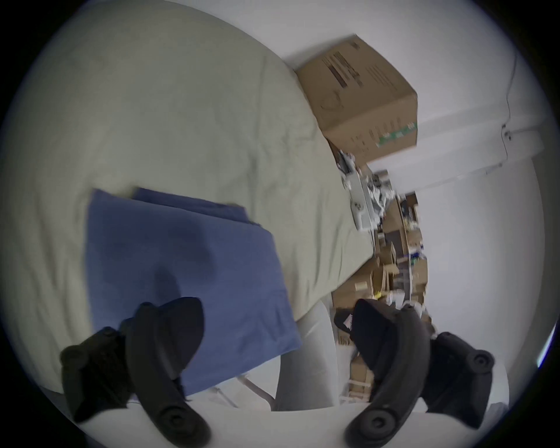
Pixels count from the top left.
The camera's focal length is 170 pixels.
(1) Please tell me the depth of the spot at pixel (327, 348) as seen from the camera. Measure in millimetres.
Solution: 271 mm
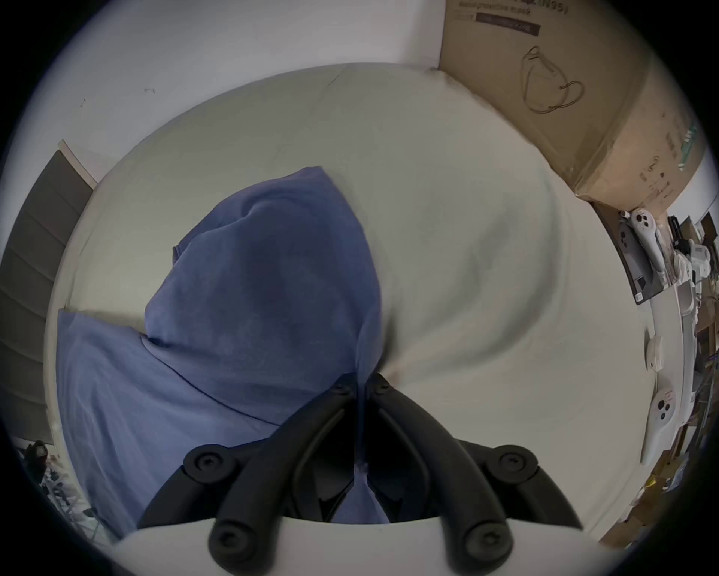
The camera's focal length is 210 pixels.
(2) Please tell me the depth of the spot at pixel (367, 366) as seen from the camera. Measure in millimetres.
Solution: 105 mm
